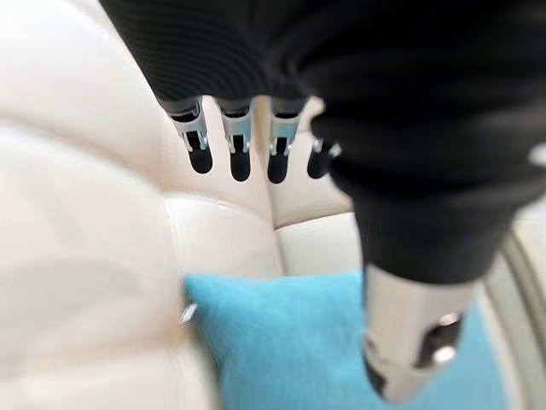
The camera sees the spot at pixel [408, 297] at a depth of 2.6 inches.
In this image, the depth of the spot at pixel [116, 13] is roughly 2.4 inches.
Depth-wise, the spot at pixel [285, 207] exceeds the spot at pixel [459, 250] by 20.1 inches.
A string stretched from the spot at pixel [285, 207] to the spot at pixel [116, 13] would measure 20.1 inches.
